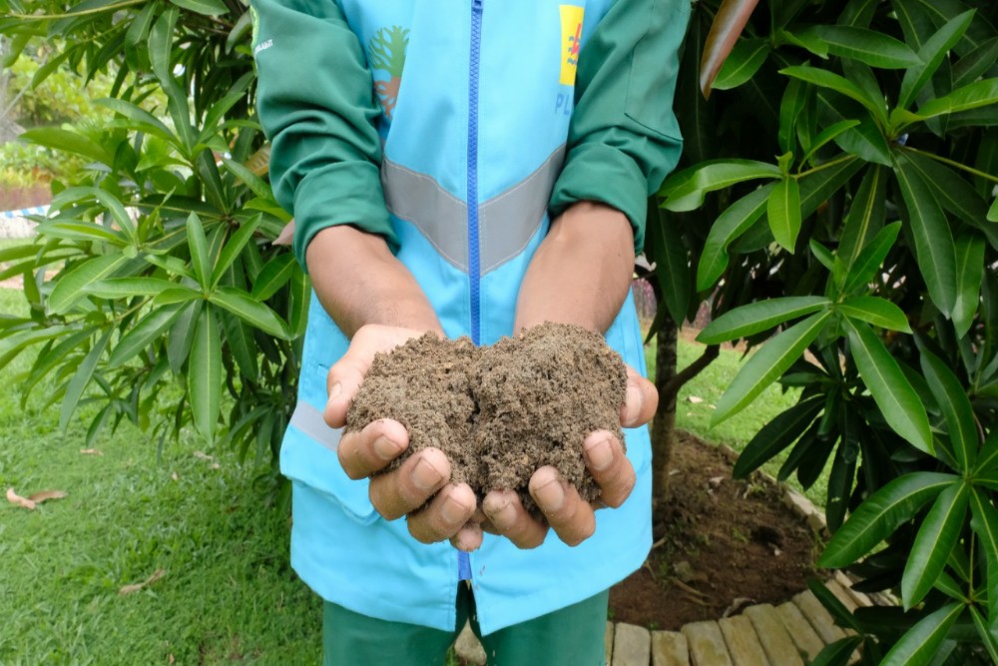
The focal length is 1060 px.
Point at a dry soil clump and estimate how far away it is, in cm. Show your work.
Pixel: (500, 403)
Edge pixels: (354, 401), (622, 403)
Apparent size = sqrt((622 - 354)**2 + (403 - 401)**2) = 268 px
True size ~ 17.0 cm
Depth = focal length * true size / apparent size = 1060 * 17.0 / 268 = 67.2 cm
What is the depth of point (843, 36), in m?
0.762
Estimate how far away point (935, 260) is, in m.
0.760
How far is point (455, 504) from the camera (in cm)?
63.0
